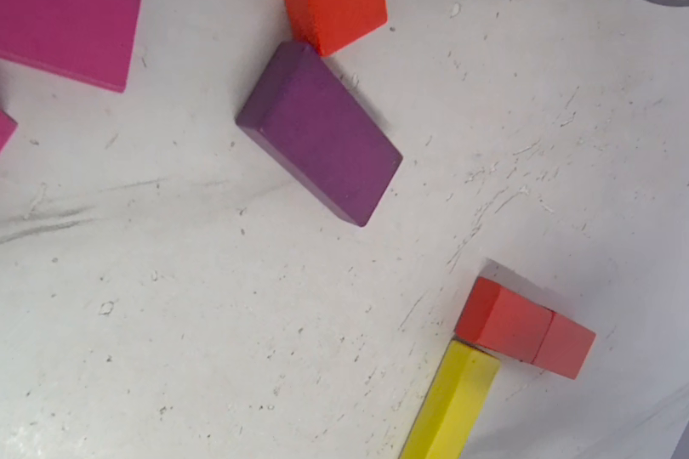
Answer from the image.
### For my lab report, what is the width of the purple block @ column 306, row 121? In millimeters, please. Digits only.
31

### Along whichever side is longest, how long is the purple block @ column 306, row 121? In millimeters, please. Digits only.
58

### what is distance of the long yellow block @ column 459, row 389 to the camera
In millimeters, please. Digits only.
279

